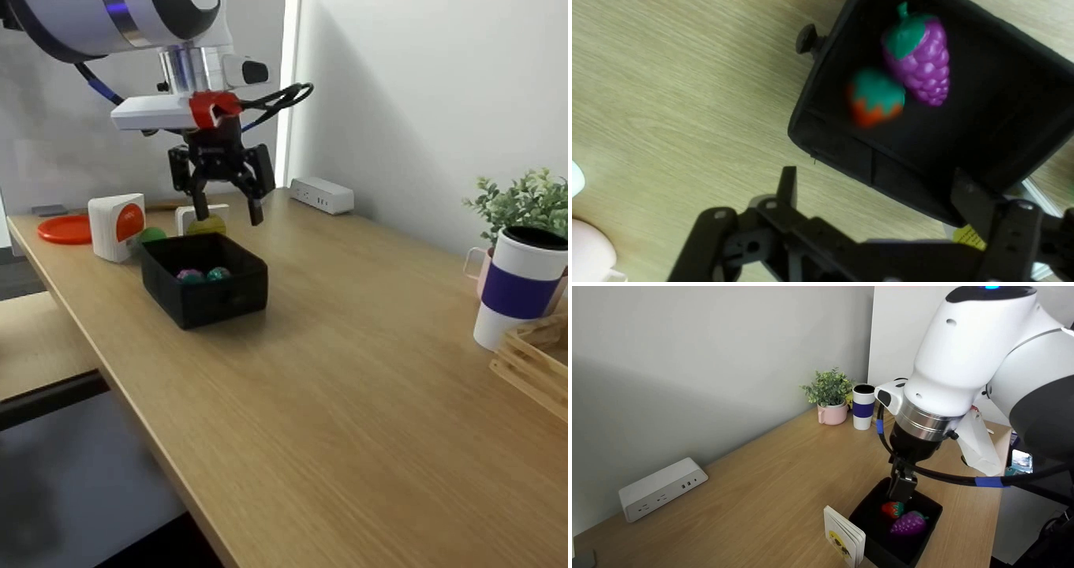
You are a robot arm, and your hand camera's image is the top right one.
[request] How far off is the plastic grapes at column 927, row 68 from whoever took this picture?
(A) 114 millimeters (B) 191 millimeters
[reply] B
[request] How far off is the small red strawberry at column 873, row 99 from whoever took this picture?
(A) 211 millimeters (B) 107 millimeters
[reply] A
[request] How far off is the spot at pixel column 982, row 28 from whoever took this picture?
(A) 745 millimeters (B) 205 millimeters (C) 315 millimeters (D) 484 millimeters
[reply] B
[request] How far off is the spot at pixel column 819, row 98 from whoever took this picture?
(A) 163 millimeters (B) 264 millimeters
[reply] B
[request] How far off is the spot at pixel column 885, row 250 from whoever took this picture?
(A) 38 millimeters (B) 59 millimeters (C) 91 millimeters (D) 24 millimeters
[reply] C
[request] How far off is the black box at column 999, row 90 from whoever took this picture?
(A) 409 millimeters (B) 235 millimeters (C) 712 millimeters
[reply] B
